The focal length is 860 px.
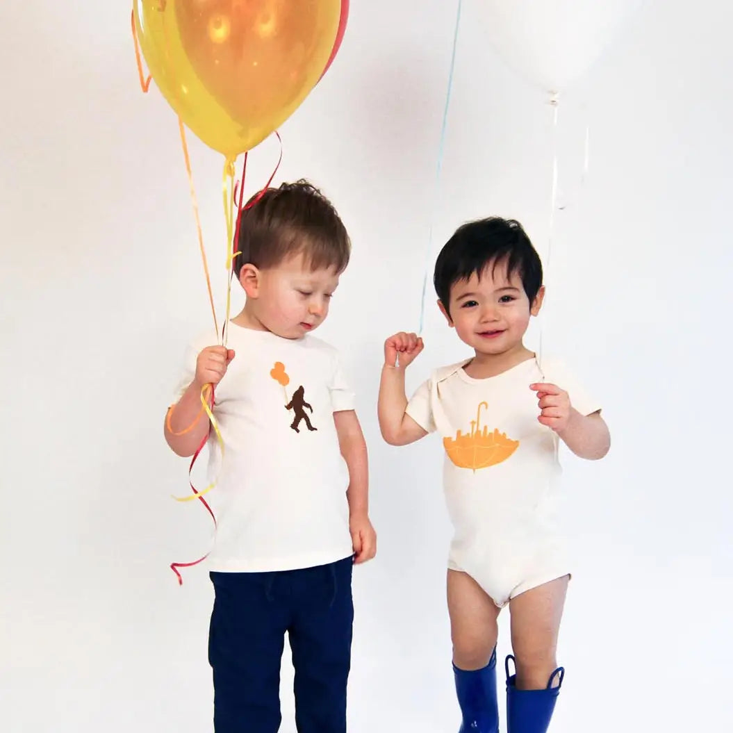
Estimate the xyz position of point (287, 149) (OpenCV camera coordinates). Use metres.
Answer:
(-0.16, -0.45, 1.79)

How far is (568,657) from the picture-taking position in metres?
1.85

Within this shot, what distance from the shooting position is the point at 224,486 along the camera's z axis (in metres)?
1.30

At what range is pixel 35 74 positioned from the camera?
1.72m

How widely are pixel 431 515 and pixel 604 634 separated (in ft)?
1.47

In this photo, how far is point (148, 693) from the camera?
174cm

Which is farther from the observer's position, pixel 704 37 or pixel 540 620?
pixel 704 37

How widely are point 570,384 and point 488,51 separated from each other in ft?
2.82

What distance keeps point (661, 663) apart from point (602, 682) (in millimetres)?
132

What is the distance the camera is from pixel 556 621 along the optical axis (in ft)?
4.39

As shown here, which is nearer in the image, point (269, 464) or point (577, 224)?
point (269, 464)

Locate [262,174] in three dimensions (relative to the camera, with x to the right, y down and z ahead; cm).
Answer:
(-21, -40, 178)

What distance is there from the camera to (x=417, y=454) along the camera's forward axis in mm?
1866

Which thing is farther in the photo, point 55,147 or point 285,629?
point 55,147

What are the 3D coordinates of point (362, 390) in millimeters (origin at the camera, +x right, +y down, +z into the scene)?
(-9, 50, 1827)

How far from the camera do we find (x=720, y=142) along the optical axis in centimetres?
184

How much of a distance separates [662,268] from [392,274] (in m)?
0.57

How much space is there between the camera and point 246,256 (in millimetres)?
1337

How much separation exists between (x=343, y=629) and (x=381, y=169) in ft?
3.18

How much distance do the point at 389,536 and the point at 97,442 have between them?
0.64 metres

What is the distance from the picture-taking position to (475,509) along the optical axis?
1354mm
